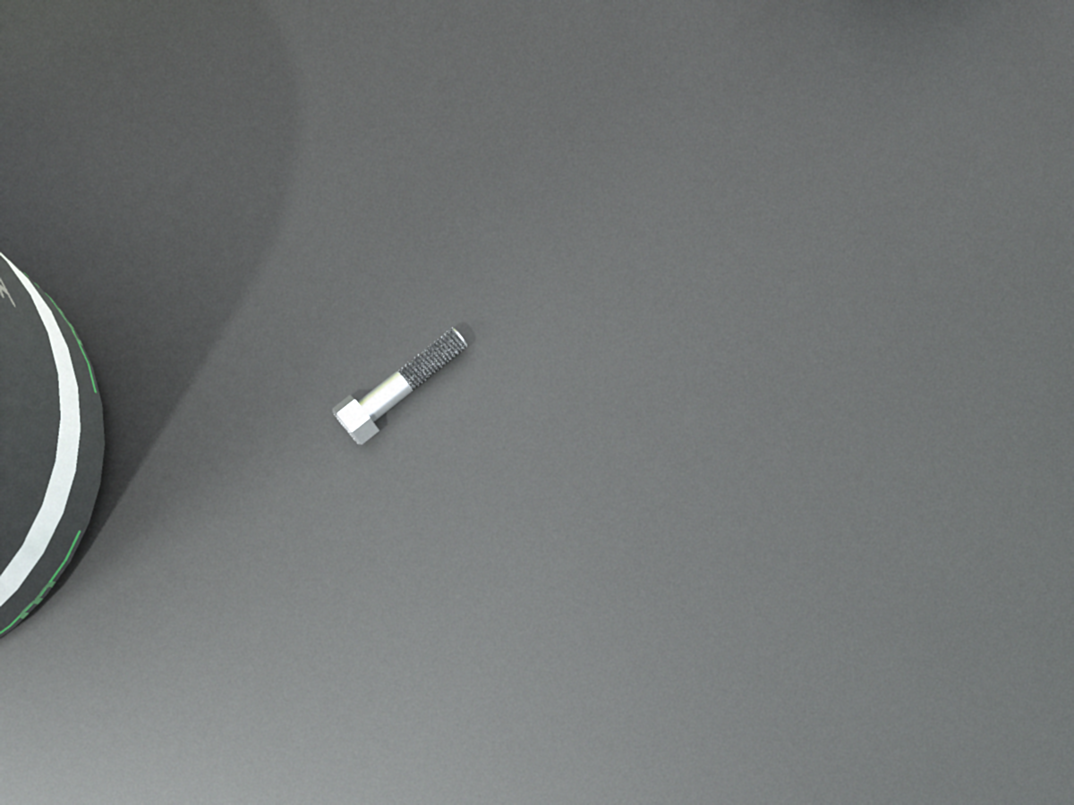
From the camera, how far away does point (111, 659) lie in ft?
0.918

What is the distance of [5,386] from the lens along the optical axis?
230 mm

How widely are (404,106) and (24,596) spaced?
11.8cm

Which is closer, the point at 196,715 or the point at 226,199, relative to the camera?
the point at 196,715

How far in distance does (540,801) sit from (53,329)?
0.398 feet

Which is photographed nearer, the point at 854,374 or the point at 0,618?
the point at 0,618

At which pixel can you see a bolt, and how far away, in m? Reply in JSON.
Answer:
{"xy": [396, 387], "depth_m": 0.284}

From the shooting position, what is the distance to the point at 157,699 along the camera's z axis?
278 mm

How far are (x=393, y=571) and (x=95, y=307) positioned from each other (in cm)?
7.8

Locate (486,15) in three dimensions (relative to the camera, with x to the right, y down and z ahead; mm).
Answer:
(-10, -78, 306)

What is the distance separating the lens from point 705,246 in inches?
11.64

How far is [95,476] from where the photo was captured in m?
0.277

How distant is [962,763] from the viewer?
27.6 centimetres

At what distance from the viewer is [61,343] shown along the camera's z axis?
0.266 m

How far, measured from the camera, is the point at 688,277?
0.294m

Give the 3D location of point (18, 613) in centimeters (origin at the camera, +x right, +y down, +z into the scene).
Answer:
(-9.3, 3.8, 27.1)

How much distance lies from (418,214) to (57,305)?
72mm

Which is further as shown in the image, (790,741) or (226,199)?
(226,199)
